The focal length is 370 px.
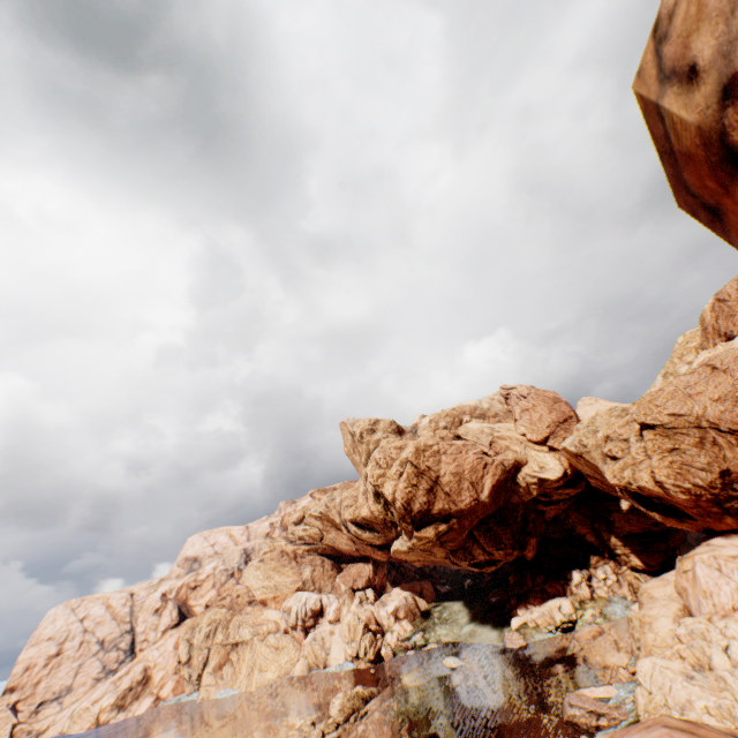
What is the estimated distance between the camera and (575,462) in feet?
195

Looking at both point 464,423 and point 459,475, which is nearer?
point 459,475

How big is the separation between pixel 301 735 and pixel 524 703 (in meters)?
28.8

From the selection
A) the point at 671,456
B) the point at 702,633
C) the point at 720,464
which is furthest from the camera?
the point at 671,456

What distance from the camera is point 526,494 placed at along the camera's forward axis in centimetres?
6122

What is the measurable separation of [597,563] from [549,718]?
1467 inches

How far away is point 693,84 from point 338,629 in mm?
94950

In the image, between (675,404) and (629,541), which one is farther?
(629,541)

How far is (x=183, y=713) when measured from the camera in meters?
71.2

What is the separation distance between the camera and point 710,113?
2004 mm

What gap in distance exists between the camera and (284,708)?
58.8 metres

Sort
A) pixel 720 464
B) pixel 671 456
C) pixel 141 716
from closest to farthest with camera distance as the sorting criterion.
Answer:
pixel 720 464 < pixel 671 456 < pixel 141 716

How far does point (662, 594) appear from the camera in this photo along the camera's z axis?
3550cm

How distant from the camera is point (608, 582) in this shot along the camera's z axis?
62.9 meters

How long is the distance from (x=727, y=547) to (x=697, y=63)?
4763cm

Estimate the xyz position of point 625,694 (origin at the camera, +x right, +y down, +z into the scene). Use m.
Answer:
(24.71, 31.37, 35.53)

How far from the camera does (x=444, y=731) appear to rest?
128ft

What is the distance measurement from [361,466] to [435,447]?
20.8 meters

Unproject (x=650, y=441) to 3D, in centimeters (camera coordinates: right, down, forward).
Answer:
(2927, 748, 3831)

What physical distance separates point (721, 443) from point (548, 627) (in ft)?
139

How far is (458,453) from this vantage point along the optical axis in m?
61.3

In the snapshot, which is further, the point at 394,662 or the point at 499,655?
the point at 394,662

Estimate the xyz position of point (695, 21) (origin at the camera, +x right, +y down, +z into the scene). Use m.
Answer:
(1.83, -1.95, 2.06)
